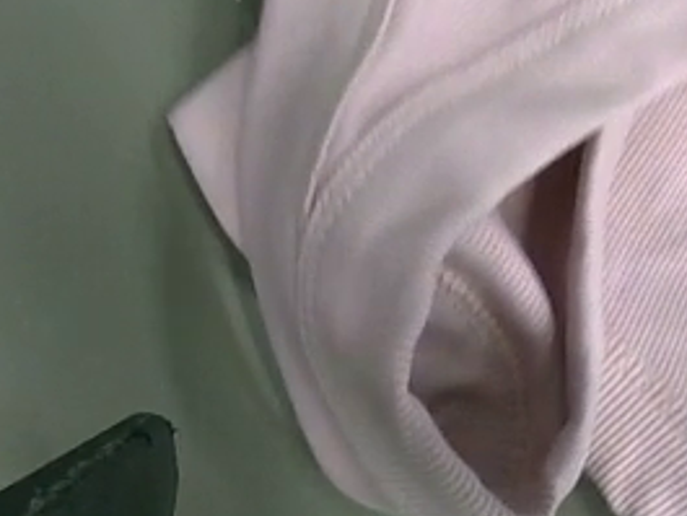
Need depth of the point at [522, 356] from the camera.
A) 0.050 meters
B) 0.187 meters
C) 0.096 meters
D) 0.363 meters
B)
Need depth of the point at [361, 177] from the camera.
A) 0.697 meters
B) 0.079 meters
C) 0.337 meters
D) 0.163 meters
D)
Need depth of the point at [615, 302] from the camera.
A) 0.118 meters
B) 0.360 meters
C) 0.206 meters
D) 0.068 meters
C)
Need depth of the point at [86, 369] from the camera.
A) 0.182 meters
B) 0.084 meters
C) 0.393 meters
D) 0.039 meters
A)
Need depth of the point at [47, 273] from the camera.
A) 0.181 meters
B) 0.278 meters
A)
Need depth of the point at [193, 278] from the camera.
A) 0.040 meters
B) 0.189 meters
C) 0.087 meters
B)
